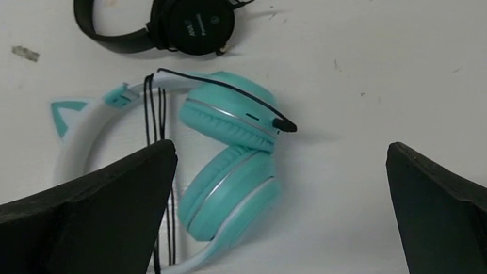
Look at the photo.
Right or left: which way to slide the gripper toward the headphones @ (192, 20)?
Hmm, left.

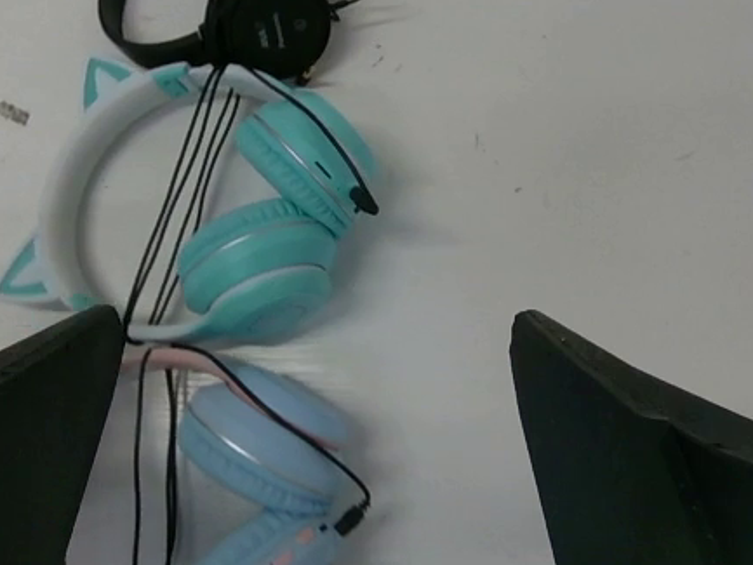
Right or left: which way to slide the gripper toward the headphones @ (266, 19)?
Hmm, left.

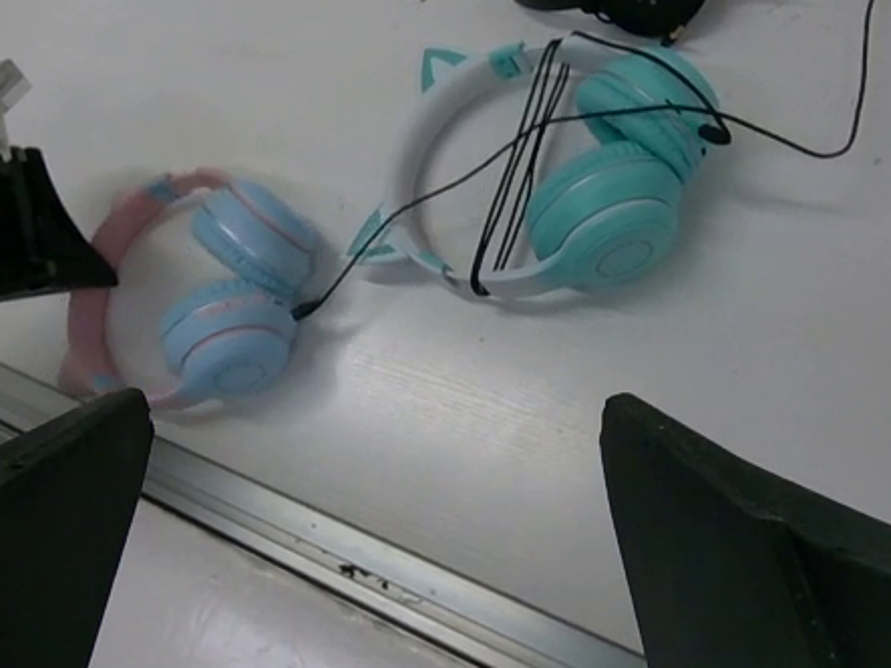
Right or left: which way to slide the gripper toward the teal headphones?
Hmm, right.

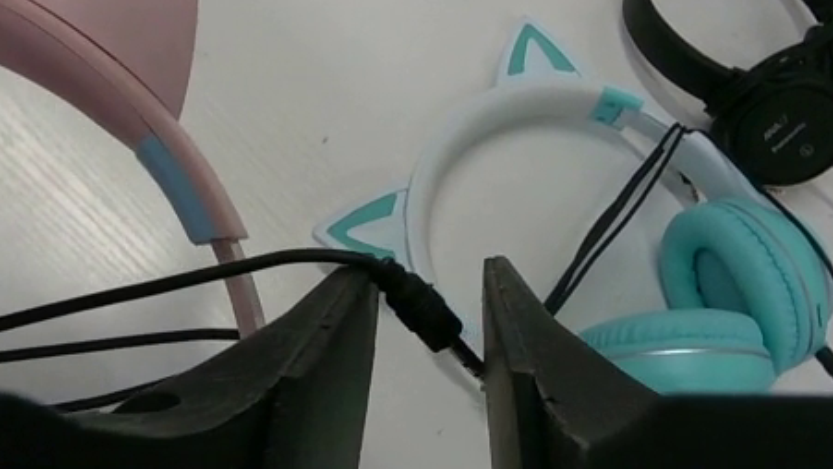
Right or left: which way to slide the gripper toward the pink headband?
Hmm, left.

